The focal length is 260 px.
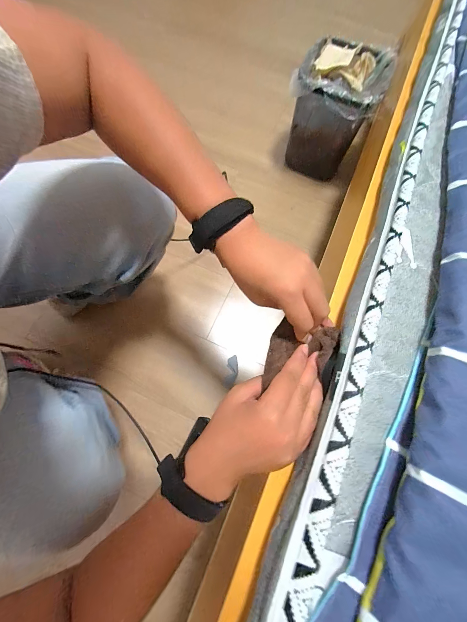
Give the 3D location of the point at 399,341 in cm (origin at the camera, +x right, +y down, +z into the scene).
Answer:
(16.1, 3.0, 24.8)

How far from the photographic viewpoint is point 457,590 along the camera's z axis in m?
0.161

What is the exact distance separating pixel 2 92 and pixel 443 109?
0.485 m

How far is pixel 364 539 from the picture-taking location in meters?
0.193

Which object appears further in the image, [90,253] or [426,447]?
[90,253]

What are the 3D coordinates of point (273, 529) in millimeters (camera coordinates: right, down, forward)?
(36, 194, 228)

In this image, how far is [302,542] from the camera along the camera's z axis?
0.195 metres

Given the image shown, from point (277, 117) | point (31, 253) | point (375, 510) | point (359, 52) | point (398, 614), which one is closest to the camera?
point (398, 614)

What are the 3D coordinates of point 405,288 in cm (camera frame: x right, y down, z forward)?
(17.9, -2.3, 26.6)

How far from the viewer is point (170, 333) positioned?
0.720 metres

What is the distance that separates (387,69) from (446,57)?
388mm

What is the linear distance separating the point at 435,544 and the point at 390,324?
0.548 feet

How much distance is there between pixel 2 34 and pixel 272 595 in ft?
1.388

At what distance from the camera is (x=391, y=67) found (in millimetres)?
651

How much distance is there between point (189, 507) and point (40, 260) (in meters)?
0.366

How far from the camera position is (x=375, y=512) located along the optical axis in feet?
0.653

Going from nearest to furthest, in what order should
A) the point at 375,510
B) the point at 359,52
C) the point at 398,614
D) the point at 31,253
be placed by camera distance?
the point at 398,614 < the point at 375,510 < the point at 31,253 < the point at 359,52

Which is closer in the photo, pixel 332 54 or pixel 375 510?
pixel 375 510

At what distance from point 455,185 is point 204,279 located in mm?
571

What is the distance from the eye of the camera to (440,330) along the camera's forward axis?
0.745 feet

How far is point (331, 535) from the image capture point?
19.6 cm

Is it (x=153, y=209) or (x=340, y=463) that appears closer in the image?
(x=340, y=463)

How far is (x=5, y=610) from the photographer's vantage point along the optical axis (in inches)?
9.33
